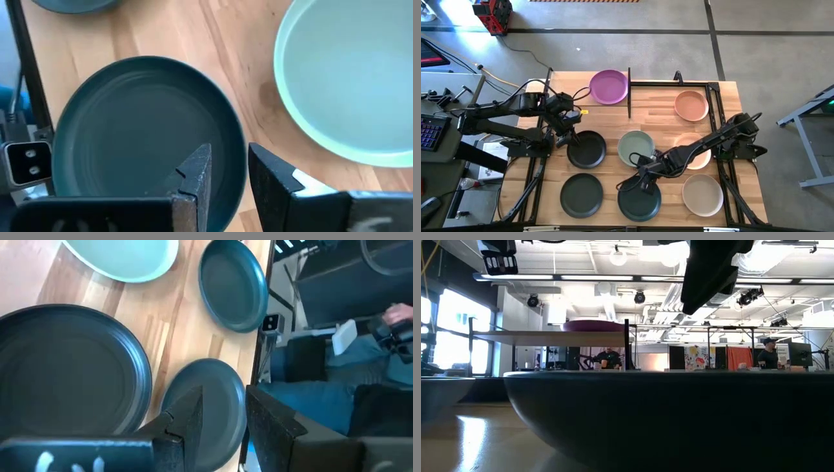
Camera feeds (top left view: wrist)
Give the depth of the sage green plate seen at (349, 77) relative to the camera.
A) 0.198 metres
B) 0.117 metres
A)
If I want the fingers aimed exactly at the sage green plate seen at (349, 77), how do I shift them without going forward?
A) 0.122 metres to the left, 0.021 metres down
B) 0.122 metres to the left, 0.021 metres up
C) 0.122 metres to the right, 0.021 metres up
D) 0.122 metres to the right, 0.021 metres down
C)
